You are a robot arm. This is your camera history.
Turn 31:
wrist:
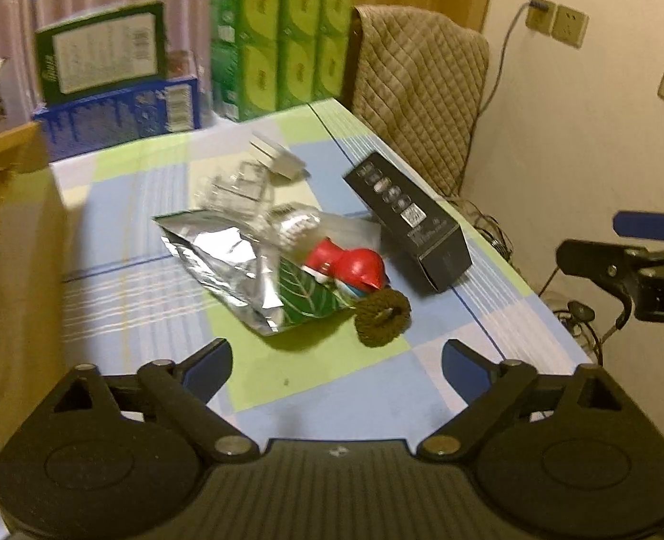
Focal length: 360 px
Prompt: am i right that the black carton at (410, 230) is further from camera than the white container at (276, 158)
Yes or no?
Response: no

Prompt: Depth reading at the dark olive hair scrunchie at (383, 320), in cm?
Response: The dark olive hair scrunchie at (383, 320) sits about 28.8 cm away.

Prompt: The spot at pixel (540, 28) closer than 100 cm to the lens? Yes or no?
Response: yes

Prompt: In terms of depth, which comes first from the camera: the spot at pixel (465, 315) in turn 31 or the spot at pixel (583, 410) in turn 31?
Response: That would be the spot at pixel (583, 410) in turn 31.

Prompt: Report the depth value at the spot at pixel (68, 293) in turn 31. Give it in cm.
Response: The camera is 28.0 cm from the spot at pixel (68, 293) in turn 31.

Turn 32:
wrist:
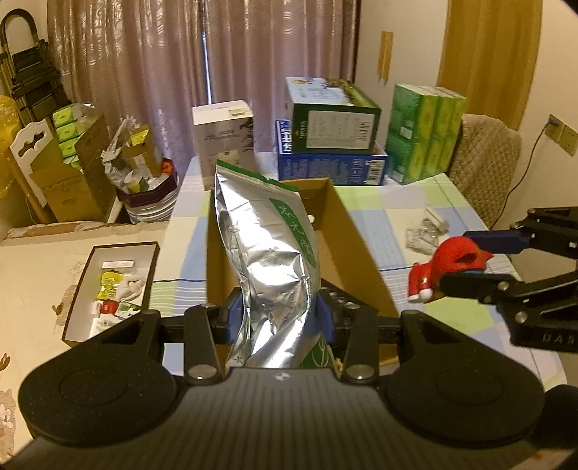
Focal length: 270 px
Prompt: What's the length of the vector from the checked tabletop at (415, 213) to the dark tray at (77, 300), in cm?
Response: I'd say 95.4 cm.

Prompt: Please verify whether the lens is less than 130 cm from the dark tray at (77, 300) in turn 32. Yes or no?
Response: yes

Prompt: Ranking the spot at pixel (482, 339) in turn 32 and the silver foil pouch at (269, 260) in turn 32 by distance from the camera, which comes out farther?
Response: My answer is the spot at pixel (482, 339) in turn 32.

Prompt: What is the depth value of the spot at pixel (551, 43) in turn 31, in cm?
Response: Approximately 59.3 cm.

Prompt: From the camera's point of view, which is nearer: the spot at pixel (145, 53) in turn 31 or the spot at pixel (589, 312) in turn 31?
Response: The spot at pixel (145, 53) in turn 31 is the nearer one.

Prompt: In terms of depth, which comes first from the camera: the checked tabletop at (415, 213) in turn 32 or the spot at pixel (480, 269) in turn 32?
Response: The closer one is the spot at pixel (480, 269) in turn 32.

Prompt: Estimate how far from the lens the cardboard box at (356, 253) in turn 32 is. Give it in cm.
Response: The depth is 38.9 cm.

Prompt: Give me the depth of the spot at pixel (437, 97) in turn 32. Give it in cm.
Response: It's 54.4 cm away.

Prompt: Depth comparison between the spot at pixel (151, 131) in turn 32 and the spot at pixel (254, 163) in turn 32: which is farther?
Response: The spot at pixel (151, 131) in turn 32 lies farther out.

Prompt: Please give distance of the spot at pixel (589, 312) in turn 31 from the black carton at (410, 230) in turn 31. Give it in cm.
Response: 41.7 cm

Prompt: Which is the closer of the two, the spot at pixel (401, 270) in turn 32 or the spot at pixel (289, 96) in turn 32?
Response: The closer one is the spot at pixel (401, 270) in turn 32.

